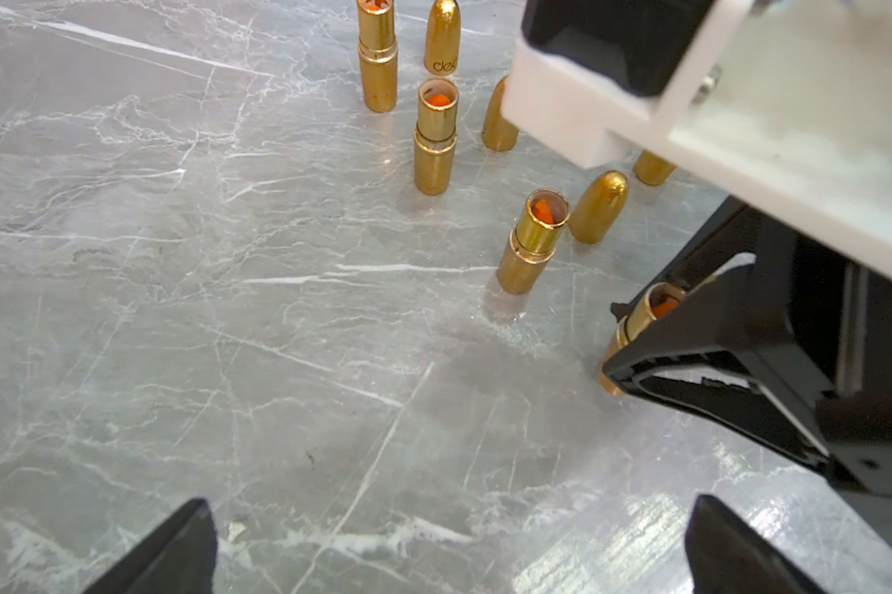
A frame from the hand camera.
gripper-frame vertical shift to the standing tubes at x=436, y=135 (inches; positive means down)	-1.4
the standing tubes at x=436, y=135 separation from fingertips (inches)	5.7
